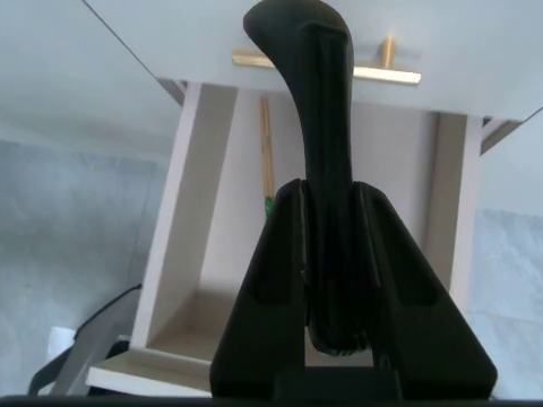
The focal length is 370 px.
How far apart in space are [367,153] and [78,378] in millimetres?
654

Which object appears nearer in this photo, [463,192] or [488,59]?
[488,59]

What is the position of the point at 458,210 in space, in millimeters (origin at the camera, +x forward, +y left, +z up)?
(412, -217, -9)

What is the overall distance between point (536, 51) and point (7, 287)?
1289 millimetres

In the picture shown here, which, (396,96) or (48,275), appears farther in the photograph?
(48,275)

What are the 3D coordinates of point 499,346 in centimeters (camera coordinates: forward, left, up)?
(83.1, -54.1, -34.1)

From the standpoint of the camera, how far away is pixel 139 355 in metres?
0.419

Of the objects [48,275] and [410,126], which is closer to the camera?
[410,126]

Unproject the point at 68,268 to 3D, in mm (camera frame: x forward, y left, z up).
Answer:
(1055, 551, -178)

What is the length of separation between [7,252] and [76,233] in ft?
0.682

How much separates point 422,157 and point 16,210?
3.608 feet

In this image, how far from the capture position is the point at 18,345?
3.482 feet

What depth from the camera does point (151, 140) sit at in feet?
2.321

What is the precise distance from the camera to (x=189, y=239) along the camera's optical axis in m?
0.506

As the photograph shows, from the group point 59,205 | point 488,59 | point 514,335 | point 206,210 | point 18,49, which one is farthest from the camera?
point 59,205

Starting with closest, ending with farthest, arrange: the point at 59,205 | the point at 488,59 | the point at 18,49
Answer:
the point at 488,59, the point at 18,49, the point at 59,205

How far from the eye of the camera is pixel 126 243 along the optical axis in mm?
1033

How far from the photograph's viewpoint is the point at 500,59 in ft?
1.027

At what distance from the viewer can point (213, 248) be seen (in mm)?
575

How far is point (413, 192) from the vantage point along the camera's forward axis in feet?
1.799

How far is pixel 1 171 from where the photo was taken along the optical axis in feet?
3.680

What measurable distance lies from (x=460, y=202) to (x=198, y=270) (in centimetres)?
36.9

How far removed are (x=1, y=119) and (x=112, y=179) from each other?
0.368 metres
